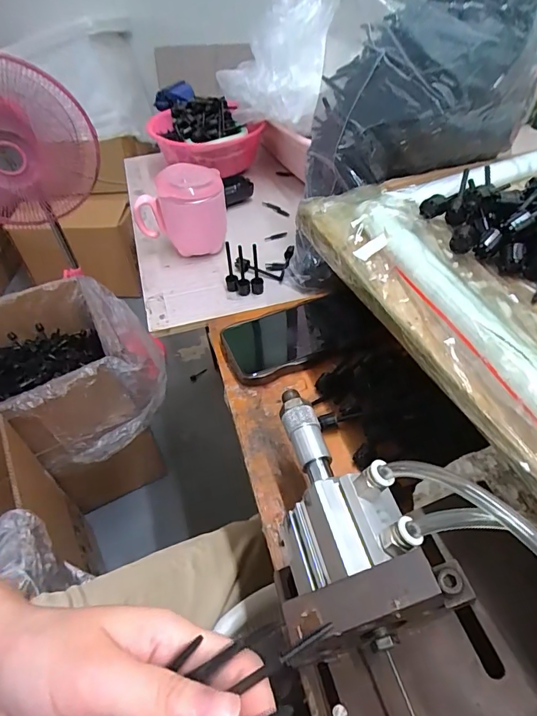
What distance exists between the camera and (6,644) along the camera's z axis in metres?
0.174

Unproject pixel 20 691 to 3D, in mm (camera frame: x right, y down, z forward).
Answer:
(-94, 127, 162)

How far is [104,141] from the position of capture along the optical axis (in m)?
1.438

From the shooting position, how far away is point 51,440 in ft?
2.785

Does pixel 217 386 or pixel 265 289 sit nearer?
pixel 265 289

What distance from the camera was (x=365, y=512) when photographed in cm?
22.4

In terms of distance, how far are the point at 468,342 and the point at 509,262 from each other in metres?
0.080

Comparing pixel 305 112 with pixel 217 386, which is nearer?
pixel 305 112

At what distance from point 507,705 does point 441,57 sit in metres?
0.438

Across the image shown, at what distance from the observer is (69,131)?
902 millimetres

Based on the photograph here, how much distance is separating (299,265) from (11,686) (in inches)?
16.92

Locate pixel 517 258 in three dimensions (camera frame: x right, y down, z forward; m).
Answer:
(0.159, -0.063, 0.271)

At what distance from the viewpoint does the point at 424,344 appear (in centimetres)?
24.7

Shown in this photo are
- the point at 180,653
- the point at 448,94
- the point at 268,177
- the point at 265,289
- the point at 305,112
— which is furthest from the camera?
the point at 268,177

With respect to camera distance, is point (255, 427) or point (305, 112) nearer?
point (255, 427)

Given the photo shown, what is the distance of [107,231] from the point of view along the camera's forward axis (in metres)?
1.443

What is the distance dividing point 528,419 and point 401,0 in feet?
1.306

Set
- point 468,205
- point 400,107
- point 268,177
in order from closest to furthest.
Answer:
point 468,205
point 400,107
point 268,177

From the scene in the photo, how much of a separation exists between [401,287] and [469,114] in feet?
0.629

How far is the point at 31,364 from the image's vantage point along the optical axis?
0.920 metres

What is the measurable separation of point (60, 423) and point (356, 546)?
0.733 meters

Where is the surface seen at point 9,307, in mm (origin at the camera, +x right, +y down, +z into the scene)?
(-590, -116, 970)

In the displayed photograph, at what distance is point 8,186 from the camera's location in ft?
2.847
